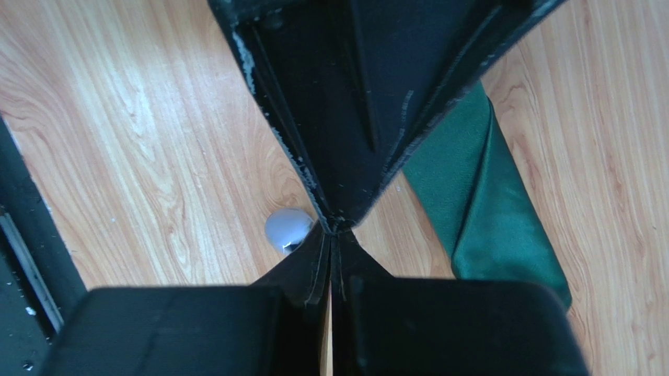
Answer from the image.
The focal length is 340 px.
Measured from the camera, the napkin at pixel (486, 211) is 10.5 in away.
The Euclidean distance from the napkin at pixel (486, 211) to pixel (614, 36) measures 7.3 in.
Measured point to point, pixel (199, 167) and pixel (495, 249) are 9.5 in apart.
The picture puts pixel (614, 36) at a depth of 11.0 in.
